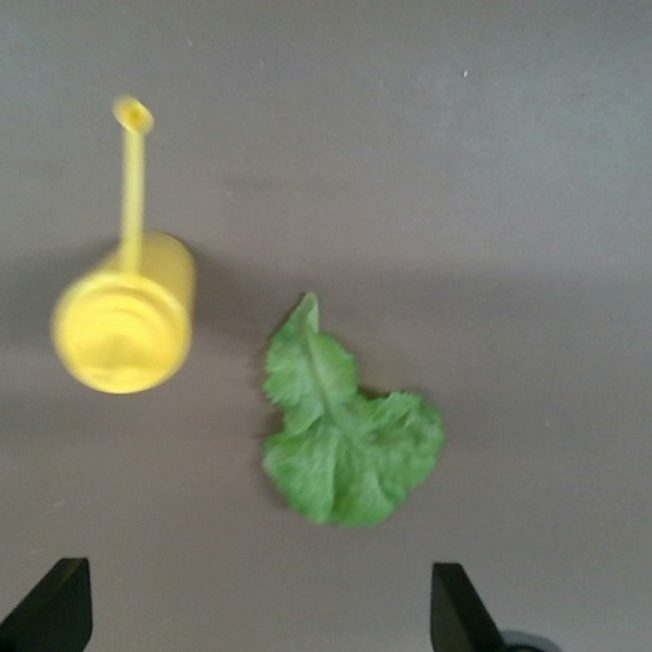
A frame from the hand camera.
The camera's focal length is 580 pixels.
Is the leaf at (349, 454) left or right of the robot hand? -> Right.
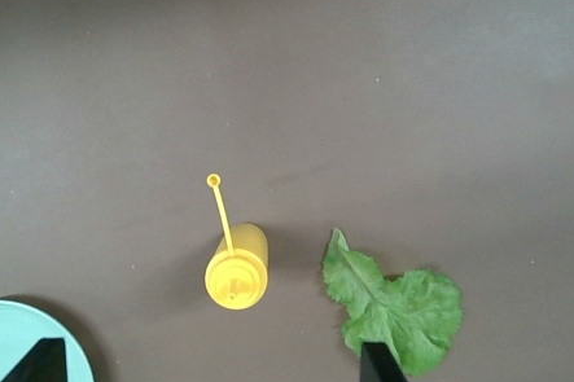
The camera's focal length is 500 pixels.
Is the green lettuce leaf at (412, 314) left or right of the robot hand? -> Right.
